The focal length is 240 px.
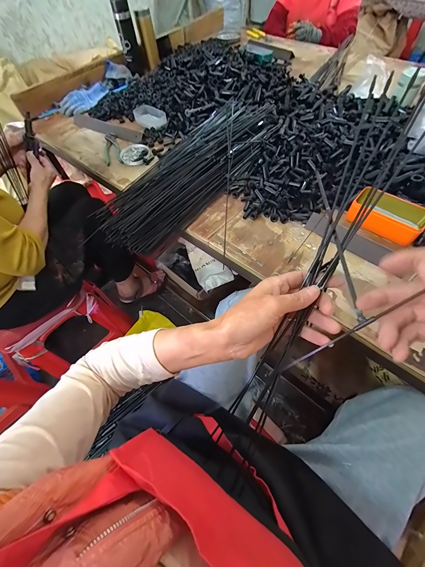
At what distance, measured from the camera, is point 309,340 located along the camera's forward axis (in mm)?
284

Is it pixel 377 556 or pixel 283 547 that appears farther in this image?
pixel 377 556

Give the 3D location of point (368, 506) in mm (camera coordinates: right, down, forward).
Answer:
(242, 347, 381)

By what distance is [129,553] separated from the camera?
0.543 ft

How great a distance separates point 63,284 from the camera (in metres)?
0.73

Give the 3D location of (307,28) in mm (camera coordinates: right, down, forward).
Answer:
(440, -1188, 1140)

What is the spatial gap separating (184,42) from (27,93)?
0.72 m

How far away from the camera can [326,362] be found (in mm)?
1083

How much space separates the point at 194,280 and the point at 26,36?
220.5cm

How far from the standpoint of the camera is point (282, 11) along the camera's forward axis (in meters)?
1.26

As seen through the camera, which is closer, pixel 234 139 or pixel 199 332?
pixel 199 332

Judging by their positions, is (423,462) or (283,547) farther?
(423,462)

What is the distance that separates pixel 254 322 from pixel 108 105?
3.206 ft

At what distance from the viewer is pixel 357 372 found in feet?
3.38

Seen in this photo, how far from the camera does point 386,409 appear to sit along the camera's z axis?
0.44m

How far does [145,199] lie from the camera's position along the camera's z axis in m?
0.60

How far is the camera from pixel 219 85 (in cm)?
86.3

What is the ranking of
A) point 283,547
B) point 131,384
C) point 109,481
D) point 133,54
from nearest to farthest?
1. point 109,481
2. point 283,547
3. point 131,384
4. point 133,54

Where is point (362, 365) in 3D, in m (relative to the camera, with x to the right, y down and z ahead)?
(0.631, 0.348, 1.032)

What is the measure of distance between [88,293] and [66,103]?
687 millimetres

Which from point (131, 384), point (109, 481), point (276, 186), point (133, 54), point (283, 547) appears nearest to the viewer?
point (109, 481)

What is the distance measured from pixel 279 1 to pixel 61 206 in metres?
1.53

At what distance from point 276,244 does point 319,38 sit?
1394mm
